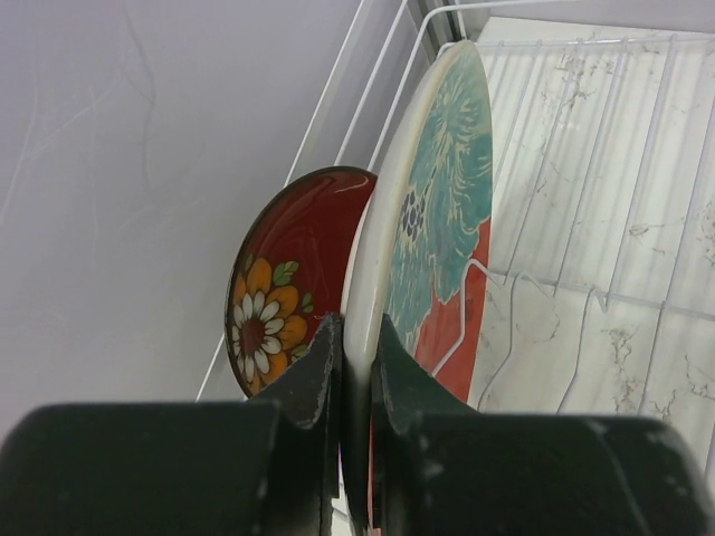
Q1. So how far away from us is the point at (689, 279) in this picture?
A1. 26.7 cm.

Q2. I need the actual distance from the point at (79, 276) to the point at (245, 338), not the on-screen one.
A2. 10.1 cm.

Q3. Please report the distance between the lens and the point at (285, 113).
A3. 31.4 cm.

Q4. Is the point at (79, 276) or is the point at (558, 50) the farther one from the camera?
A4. The point at (558, 50).

